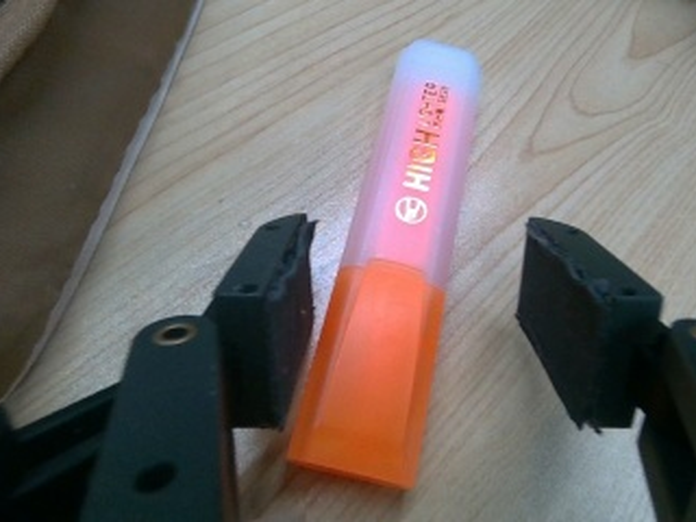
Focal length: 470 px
Using depth, how far is point <272, 279> from the orange highlighter at pixel <405, 270> in meters? About 0.034 metres.
Is point <623, 116> more in the foreground than the orange highlighter at pixel <405, 270>? Write 1 for yes and 0 for no. 0
What's the camera's distance to point <623, 214> in meters? About 0.131 metres.
Please give distance of point <684, 153> from point <623, 116>. I need it in meters. About 0.023 metres.
does point <684, 153> sit closer to the lens than point <272, 279> does
Write 1 for yes and 0 for no. 0
please estimate depth for point <290, 496>
I need it in meters. About 0.092 metres.
